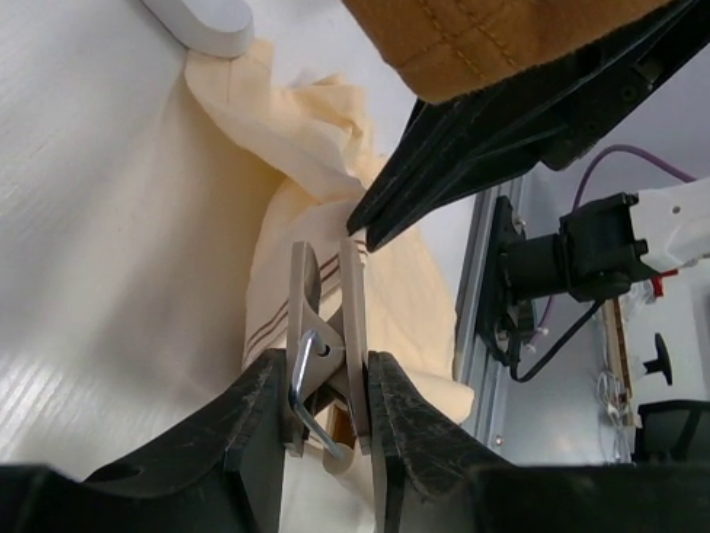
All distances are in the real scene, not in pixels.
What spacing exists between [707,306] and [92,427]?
296.3 centimetres

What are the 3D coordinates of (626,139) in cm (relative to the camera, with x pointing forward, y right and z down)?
(78.9, 37.3, -17.4)

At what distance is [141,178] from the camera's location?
0.25 metres

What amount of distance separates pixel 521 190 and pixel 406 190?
60.5cm

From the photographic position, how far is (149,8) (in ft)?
0.90

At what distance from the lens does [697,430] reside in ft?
6.76

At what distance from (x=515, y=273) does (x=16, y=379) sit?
18.80 inches

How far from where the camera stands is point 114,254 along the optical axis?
231 mm

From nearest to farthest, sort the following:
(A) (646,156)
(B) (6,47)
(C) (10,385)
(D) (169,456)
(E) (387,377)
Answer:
1. (D) (169,456)
2. (E) (387,377)
3. (C) (10,385)
4. (B) (6,47)
5. (A) (646,156)

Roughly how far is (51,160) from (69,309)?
58mm

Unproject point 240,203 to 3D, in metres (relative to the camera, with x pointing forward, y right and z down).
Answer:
(0.301, -0.060, -0.033)

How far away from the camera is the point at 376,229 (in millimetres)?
175

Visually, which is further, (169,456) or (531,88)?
(531,88)

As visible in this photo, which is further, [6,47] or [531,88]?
[6,47]

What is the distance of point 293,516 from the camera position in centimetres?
28.3

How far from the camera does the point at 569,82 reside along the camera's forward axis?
15.3 centimetres

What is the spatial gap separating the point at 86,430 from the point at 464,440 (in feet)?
0.56

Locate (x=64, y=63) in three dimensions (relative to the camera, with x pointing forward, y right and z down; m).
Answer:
(0.232, -0.117, -0.082)

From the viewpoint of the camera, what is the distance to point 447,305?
1.559 ft

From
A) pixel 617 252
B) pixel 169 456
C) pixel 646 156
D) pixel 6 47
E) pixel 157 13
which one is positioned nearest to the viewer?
pixel 169 456

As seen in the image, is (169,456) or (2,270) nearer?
(169,456)

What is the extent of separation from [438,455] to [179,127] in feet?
0.78

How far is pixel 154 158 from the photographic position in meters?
0.26
